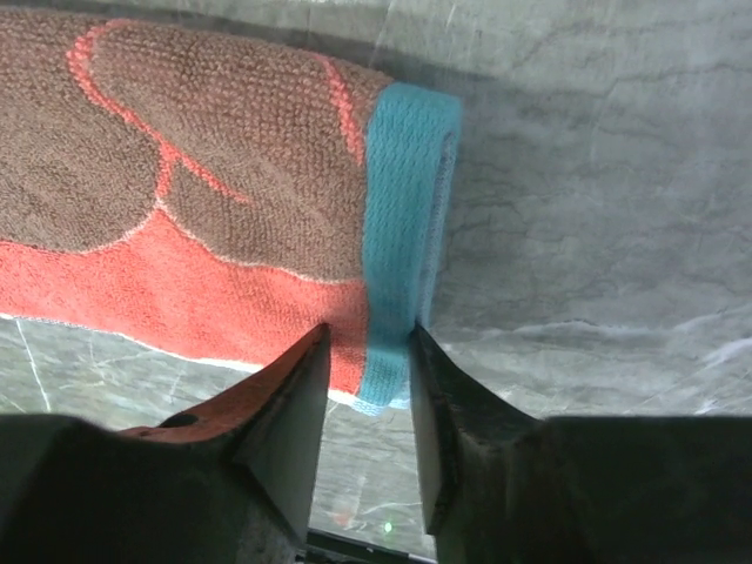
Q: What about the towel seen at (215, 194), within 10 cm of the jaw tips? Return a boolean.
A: true
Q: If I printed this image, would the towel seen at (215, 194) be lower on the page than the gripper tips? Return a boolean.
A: false
